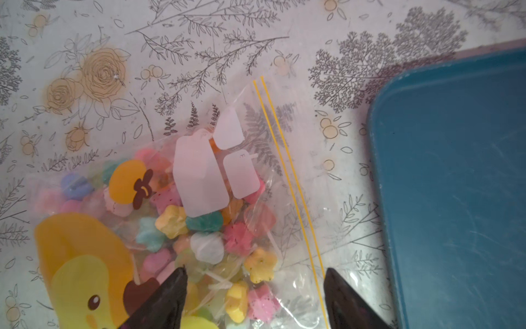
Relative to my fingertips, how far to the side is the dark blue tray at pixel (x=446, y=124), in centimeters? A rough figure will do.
13 cm right

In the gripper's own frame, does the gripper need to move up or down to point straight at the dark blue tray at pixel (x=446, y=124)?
up

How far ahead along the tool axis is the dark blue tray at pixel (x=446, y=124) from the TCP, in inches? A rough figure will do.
3 in

